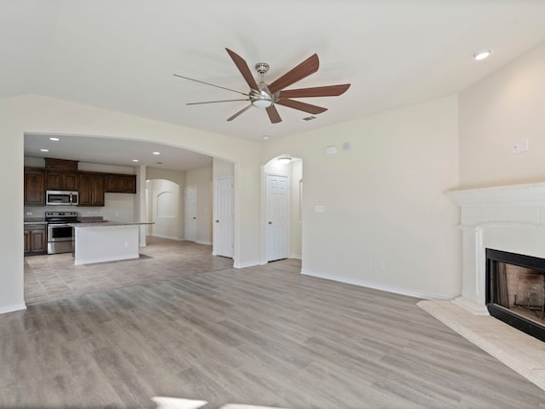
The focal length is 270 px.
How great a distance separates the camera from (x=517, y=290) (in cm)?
298

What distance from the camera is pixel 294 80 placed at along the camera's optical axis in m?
2.45

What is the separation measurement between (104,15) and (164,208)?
1055cm

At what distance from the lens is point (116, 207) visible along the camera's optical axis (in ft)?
30.8

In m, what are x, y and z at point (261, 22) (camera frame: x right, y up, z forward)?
(-0.08, 1.46, 2.18)

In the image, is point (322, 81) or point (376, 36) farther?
point (322, 81)

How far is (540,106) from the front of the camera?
8.60 feet

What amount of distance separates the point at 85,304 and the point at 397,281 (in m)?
4.53

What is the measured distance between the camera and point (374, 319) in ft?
10.6

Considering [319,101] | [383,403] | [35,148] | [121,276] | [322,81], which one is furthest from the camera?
[35,148]

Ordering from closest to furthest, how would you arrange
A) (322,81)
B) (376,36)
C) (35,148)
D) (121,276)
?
(376,36)
(322,81)
(121,276)
(35,148)

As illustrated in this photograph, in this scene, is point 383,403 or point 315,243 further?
point 315,243

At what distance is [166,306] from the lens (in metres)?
3.68

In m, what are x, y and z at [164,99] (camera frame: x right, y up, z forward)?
(-1.48, 1.44, 3.74)

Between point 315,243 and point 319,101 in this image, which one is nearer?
point 319,101

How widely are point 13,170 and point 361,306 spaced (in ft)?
16.0

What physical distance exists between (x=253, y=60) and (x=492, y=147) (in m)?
2.88

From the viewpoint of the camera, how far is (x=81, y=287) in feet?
14.9

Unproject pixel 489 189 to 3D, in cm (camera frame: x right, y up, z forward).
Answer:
(235, 17, 295)

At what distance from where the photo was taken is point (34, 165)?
7877 millimetres

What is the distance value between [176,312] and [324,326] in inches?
72.5

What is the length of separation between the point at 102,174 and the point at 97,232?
9.81ft

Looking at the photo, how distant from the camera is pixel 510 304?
3009 mm
